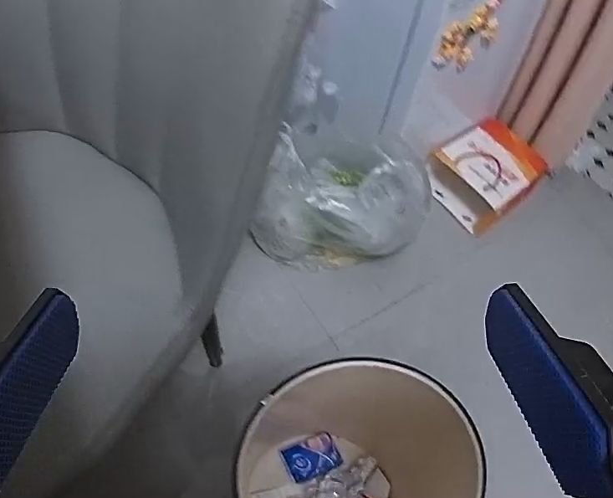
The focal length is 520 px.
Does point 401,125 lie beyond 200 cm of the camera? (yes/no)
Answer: No.
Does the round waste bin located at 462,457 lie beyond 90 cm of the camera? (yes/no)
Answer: No.
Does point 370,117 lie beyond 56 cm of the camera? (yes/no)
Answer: Yes.
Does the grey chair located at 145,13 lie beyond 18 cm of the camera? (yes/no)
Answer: Yes.
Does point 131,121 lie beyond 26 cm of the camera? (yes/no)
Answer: Yes.
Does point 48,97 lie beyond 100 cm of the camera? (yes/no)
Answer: No.
